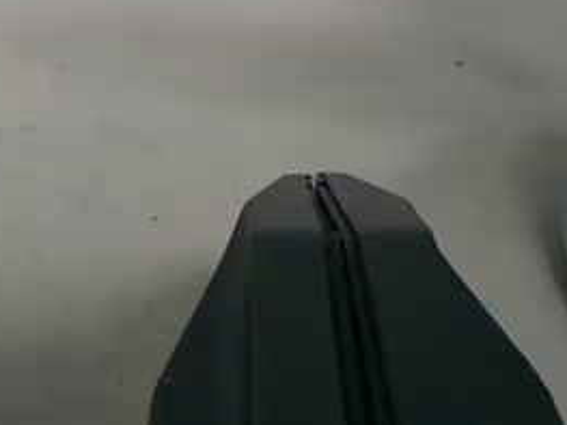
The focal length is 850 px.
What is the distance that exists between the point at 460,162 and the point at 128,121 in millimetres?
68

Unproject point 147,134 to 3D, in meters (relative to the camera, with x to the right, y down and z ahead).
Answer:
(-0.027, -0.016, 0.169)

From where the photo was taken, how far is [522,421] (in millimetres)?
65

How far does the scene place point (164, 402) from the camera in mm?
73

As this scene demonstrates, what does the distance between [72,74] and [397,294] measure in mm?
127

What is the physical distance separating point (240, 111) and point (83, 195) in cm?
4.2

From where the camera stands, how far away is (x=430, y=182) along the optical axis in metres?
0.17

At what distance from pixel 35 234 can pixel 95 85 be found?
0.05 m

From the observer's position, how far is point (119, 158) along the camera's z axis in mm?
162

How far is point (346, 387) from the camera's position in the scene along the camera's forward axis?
6.4 centimetres

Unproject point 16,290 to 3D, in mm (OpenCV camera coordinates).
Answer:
(-42, 12, 134)

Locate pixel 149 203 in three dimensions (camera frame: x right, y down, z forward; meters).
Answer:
(-0.024, -0.002, 0.153)

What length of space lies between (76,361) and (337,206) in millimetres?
60

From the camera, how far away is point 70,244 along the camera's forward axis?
143 mm

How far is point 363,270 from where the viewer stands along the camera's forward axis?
0.07 metres

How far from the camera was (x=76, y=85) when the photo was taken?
17.7 centimetres

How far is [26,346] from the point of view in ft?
0.42
